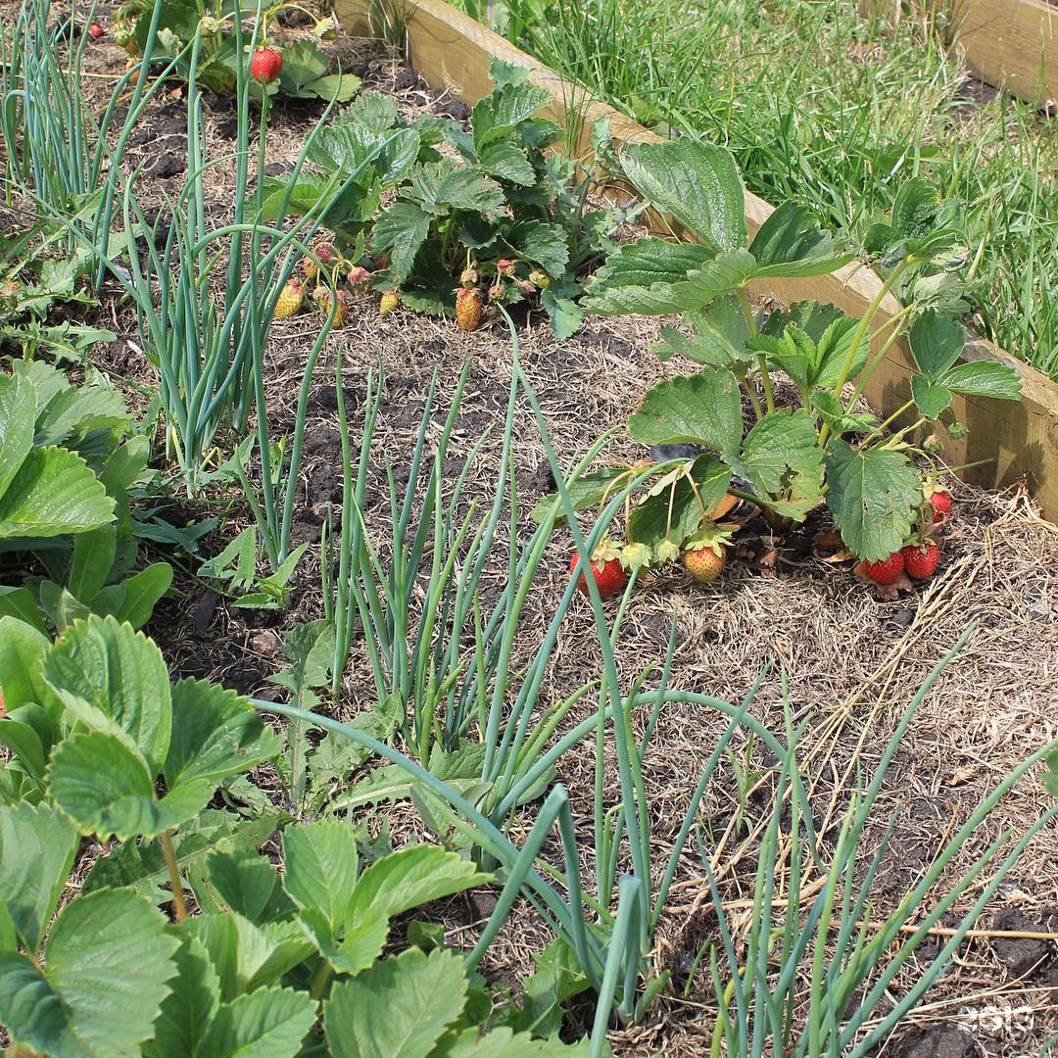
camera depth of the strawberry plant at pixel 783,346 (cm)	105
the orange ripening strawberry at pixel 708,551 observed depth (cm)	104
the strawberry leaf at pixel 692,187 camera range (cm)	106
